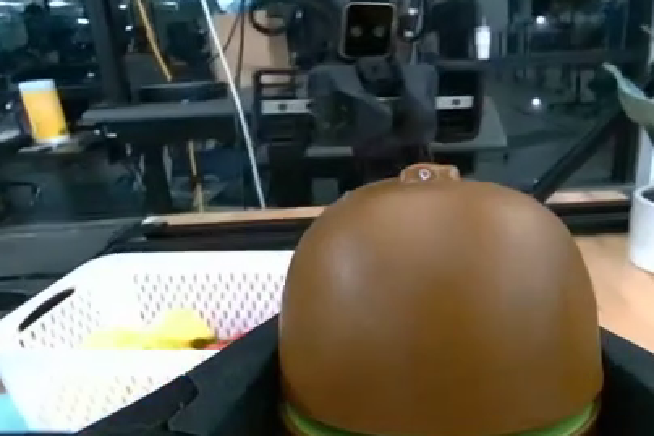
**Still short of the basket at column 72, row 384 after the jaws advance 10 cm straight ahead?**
yes

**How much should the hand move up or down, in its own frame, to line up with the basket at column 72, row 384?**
13.4 cm down

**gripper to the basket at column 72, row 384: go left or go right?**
left

